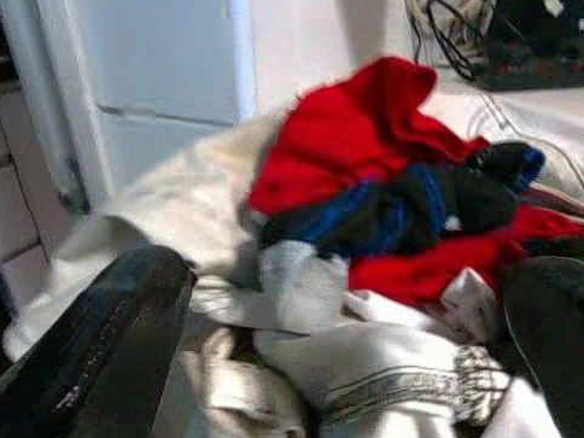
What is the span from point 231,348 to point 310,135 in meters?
0.125

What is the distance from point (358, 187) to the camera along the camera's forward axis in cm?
23.6

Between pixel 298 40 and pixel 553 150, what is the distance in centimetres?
19.2

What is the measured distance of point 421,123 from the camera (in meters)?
0.271

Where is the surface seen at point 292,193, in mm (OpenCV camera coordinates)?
(0, -13, 258)

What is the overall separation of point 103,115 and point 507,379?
33.4cm

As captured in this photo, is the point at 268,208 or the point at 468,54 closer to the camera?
the point at 268,208

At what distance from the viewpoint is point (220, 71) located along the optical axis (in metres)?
0.313

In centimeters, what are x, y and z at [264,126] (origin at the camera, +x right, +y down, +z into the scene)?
(-1.8, -6.0, 31.4)

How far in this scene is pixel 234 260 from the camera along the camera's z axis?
24.9cm

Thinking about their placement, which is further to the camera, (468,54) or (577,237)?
(468,54)

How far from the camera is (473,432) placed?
150 mm

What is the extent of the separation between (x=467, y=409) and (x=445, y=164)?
15.1 cm

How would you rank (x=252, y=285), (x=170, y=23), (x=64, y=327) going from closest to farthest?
1. (x=64, y=327)
2. (x=252, y=285)
3. (x=170, y=23)

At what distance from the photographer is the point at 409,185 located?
0.806 ft

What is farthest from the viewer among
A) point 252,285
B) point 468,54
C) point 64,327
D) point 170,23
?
point 468,54

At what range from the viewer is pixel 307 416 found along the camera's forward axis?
7.88 inches

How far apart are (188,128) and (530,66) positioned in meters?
0.468

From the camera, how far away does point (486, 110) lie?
0.332 metres

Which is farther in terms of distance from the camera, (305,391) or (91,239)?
(91,239)

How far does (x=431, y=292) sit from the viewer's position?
0.236 meters

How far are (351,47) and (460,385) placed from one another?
37.4 cm

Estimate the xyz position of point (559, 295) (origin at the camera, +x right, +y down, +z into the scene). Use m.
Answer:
(0.045, 0.013, 0.081)
